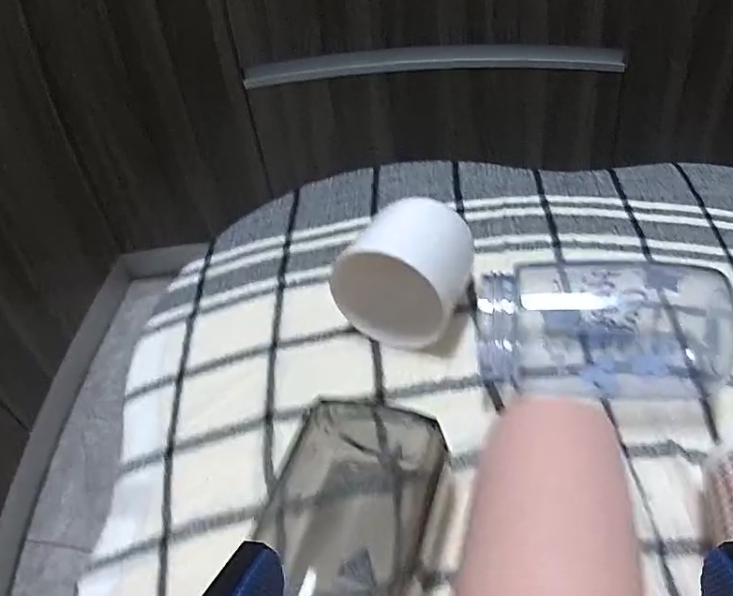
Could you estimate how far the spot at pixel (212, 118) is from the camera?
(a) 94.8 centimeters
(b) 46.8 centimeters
(a) 94.8 centimeters
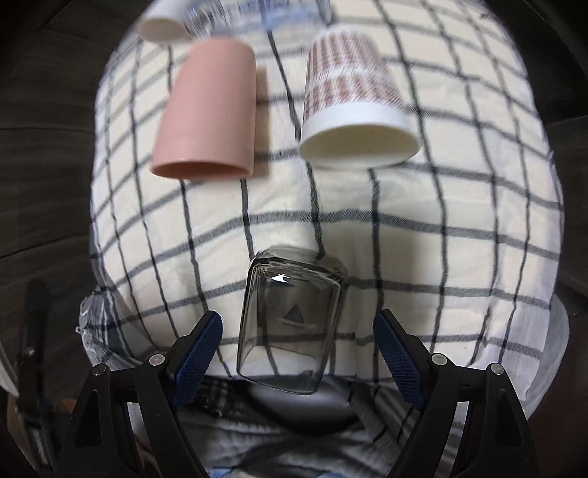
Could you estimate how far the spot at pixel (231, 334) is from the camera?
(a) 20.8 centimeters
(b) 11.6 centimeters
(a) 20.8 centimeters
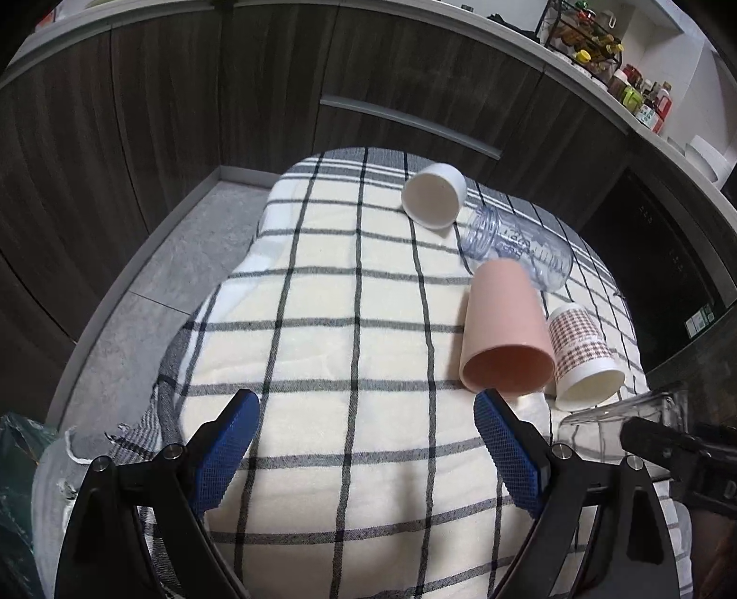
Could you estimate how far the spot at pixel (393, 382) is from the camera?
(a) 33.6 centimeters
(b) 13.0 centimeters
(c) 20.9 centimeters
(c) 20.9 centimeters
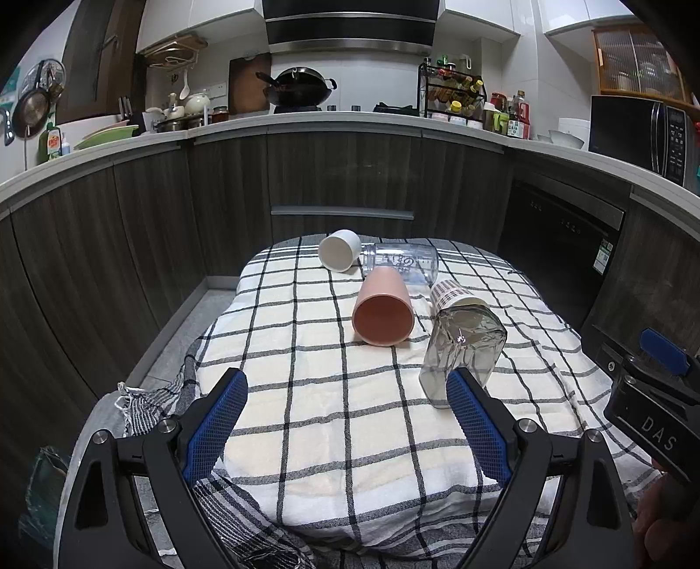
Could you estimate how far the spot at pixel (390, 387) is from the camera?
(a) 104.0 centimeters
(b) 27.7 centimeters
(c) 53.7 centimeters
(b) 27.7 centimeters
